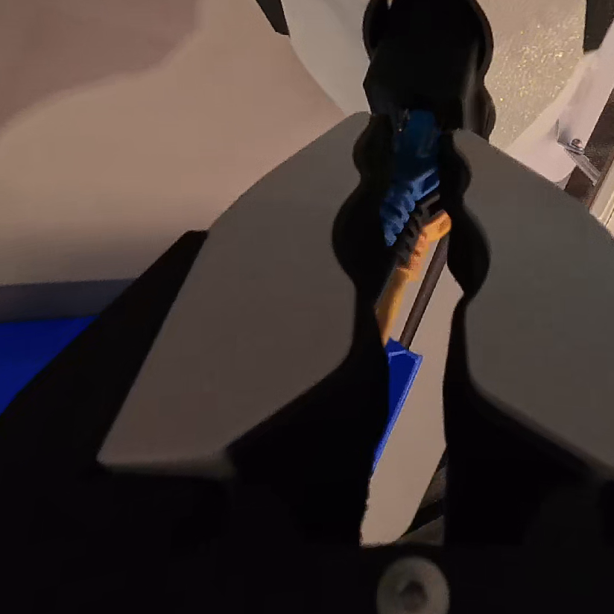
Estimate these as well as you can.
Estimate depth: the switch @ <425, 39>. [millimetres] about 129 millimeters
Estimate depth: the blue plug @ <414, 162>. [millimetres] about 130 millimeters
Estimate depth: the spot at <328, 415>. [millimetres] about 72 millimeters
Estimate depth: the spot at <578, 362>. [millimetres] about 71 millimeters
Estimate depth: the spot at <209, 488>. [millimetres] about 69 millimeters
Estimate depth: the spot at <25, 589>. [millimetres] about 64 millimeters
